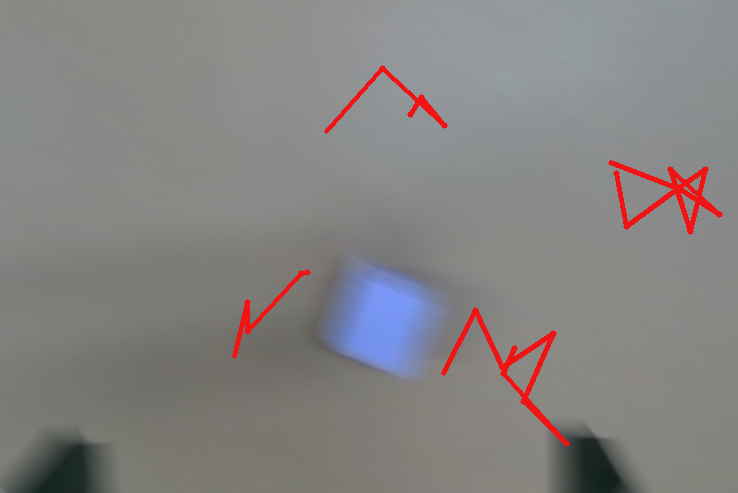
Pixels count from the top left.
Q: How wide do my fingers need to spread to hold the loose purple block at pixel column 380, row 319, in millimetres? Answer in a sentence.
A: To grasp the loose purple block at pixel column 380, row 319, the gripper must open about 63 mm.
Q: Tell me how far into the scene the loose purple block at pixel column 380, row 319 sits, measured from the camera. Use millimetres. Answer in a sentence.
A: The depth of the loose purple block at pixel column 380, row 319 is 586 mm.
